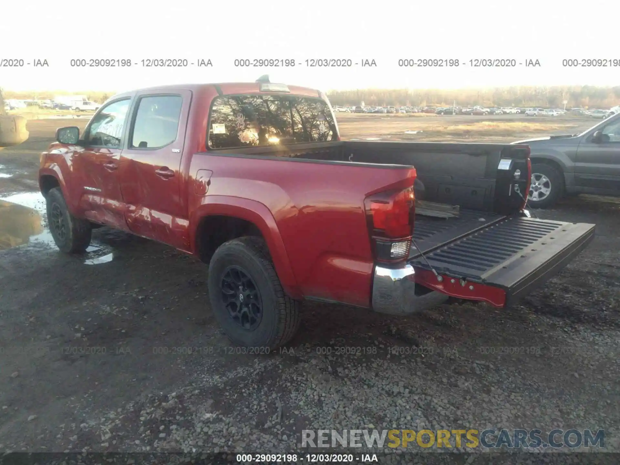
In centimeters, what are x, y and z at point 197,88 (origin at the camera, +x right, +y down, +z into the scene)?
(-89, -113, 370)

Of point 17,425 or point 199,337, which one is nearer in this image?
point 17,425

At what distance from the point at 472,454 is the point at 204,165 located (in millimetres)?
2529

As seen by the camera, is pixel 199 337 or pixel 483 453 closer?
pixel 483 453

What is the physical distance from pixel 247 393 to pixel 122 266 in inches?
117

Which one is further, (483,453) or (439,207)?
(439,207)

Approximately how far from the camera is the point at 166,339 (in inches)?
146

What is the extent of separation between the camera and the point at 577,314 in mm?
3869

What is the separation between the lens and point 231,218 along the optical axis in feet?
11.6

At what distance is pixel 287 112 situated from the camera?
4.34 m

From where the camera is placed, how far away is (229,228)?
372 centimetres

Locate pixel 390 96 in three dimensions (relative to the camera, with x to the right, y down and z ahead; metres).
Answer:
(3.84, -6.54, 22.48)

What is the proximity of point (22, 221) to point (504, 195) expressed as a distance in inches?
270

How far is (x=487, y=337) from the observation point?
142 inches

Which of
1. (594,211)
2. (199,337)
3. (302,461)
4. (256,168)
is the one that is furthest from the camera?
(594,211)

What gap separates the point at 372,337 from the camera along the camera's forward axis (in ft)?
11.9

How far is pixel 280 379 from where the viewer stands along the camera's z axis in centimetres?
310

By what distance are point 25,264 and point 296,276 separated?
3.94 metres

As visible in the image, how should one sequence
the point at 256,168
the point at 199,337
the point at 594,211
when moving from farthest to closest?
the point at 594,211 > the point at 199,337 > the point at 256,168

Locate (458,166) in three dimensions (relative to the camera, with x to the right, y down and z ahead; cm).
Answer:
(130, -58, 411)

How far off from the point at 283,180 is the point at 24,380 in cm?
221

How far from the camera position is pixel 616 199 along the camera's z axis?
841 cm

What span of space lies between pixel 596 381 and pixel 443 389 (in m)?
0.98
